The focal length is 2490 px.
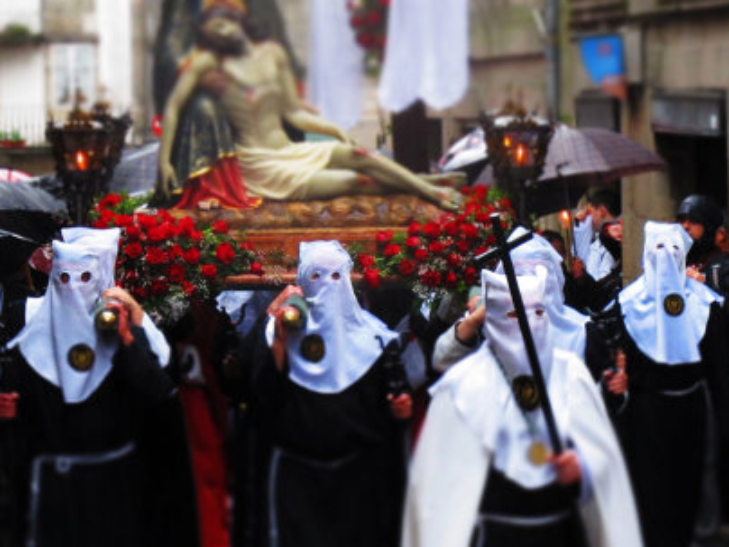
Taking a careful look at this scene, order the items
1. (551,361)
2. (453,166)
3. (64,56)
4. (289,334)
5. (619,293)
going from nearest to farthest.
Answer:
(551,361) → (289,334) → (619,293) → (453,166) → (64,56)

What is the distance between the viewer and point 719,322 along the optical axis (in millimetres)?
12948

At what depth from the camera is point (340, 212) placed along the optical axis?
13766mm

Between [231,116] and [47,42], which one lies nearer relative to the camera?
[231,116]

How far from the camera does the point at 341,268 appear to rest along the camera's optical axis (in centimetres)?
1049

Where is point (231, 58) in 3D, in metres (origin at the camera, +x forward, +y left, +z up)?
(14.62, 0.78, 1.26)

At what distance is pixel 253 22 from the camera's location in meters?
14.6

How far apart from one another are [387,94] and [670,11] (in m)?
2.70

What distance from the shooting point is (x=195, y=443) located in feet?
42.0

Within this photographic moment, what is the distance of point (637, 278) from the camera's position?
13.2 meters

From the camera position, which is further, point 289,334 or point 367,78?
point 367,78

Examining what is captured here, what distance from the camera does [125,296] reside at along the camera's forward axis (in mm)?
10261

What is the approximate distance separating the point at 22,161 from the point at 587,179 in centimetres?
463

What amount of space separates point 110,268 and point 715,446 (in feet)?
13.4

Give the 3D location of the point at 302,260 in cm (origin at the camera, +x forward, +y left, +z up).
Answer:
(1056, 26, 5)

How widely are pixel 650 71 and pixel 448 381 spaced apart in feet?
31.7

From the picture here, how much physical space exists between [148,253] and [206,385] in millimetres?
751

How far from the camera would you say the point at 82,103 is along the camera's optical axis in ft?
56.6

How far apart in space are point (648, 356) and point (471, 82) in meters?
3.92

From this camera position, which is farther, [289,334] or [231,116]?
[231,116]

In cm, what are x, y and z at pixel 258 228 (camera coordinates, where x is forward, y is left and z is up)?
(1355, 57, 25)

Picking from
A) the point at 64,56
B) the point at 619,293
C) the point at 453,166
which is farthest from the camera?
the point at 64,56

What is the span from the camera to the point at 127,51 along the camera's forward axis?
15676 millimetres
